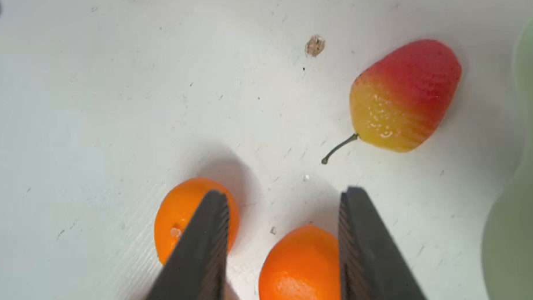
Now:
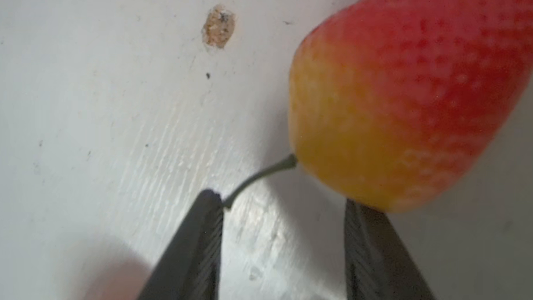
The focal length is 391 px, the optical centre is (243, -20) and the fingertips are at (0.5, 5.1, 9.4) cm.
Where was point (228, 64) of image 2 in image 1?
[316, 65]
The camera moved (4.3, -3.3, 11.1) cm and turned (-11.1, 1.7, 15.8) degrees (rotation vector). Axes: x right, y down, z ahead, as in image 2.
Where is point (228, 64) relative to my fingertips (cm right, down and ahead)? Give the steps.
Match in image 1: (316, 65)
Lens distortion: small
Corrected for the turn = (316, 65) rotated by (11.1, -1.7, -15.8) degrees = (313, -32)
Parallax in y = -32 − 64 = -96 px
Pixels from centre = -32 − (-20) = -12 px
Depth = (focal length × move down − pixels from centre × move ahead) / parallax = (391 × (-3.3) − (-12) × 11.1) / (-96) = (-1290.3 − (-133.2)) / (-96) = -1157.1 / (-96) = 12.1 cm
Right of the camera ≈ -0.4 cm
Down from the camera ≈ 2.4 cm
Offset = (right, down, depth) − fingertips = (-0.4, 2.4, 12.1) − (0.5, 5.1, 9.4) = (-0.9, -2.7, 2.7) cm
Is that point where the fingertips would close? no
